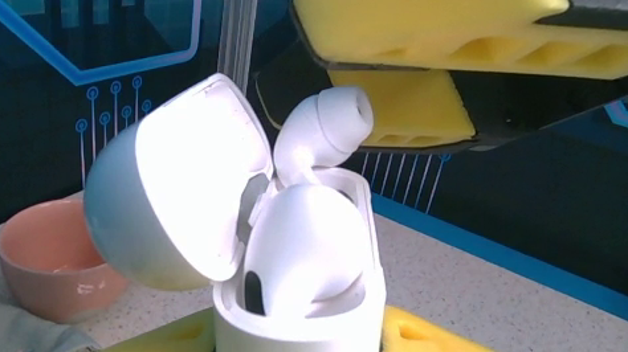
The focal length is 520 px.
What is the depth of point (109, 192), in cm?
6.5
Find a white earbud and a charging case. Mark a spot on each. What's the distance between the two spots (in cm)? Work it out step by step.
White earbud: pixel (329, 123), depth: about 8.7 cm
Charging case: pixel (182, 184), depth: about 6.6 cm
Difference across the image: about 2.2 cm
Depth difference = 8.7 - 6.6 = 2.1 cm
Straight-line distance = sqrt(difference across the image^2 + depth difference^2) = sqrt(2.2^2 + 2.1^2) = 3.0 cm
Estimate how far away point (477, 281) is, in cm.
61.3
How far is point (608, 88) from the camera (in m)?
0.128
